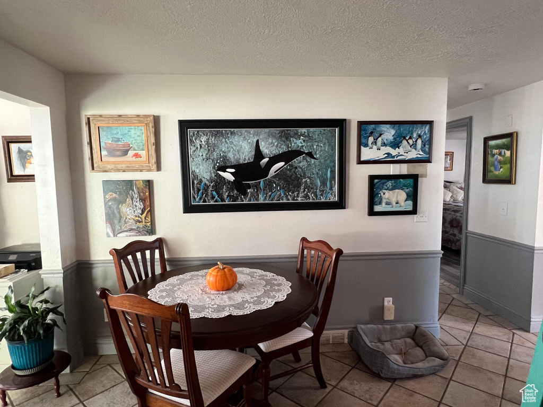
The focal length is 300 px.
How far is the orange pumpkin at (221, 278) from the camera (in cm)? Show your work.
Edge pixels: (205, 277), (237, 276)
Physical size ≈ 18.8 cm
Apparent size = √((237 - 205)² + (277 - 276)²) = 32 px
Depth = focal length × physical size / apparent size = 300 × 18.8 / 32 = 176.2 cm
